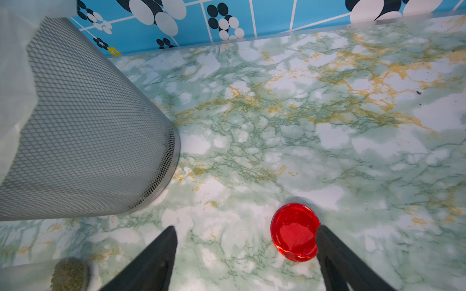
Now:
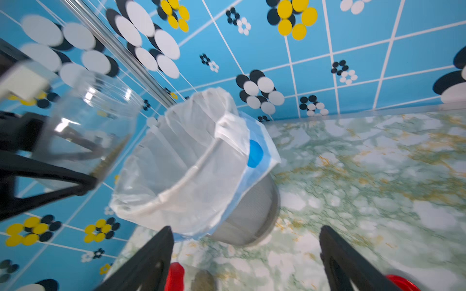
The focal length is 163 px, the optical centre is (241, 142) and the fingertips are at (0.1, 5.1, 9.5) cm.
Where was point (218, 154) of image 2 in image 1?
out of view
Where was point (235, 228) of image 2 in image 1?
[91, 195]
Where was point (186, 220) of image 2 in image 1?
out of view
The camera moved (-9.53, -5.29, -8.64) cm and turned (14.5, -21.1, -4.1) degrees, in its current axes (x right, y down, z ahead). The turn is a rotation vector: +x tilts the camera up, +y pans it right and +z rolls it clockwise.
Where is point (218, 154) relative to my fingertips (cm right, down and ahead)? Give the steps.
Match in image 1: out of view, so can't triangulate
Depth ≈ 20.3 cm
Right of the camera ≈ -3.0 cm
Down from the camera ≈ 1.4 cm
Offset = (right, down, depth) - fingertips = (-3.0, 1.4, 20.3) - (0.1, 5.1, 9.5) = (-3.1, -3.7, 10.8) cm
Between the fingers? no
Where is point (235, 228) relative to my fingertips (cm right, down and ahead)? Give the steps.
Match in image 1: (91, 195)
Lens distortion: small
Without the rotation = (91, 195) rotated by (-14.5, 21.1, 4.1) degrees = (164, 219)
Disparity in x = 164 - 235 = -71 px
Pixels from centre = 164 - 241 = -77 px
Depth = (focal length × move right - pixels from centre × move ahead) / disparity = (163 × (-9.53) - (-77) × (-8.64)) / (-71) = (-1553.39 - 665.28) / (-71) = -2218.67 / (-71) = 31.2 cm
Right of the camera ≈ -1.3 cm
Down from the camera ≈ 15.4 cm
Offset = (right, down, depth) - fingertips = (-1.3, 15.4, 31.2) - (0.1, 5.1, 9.5) = (-1.4, 10.3, 21.7) cm
Between the fingers? no
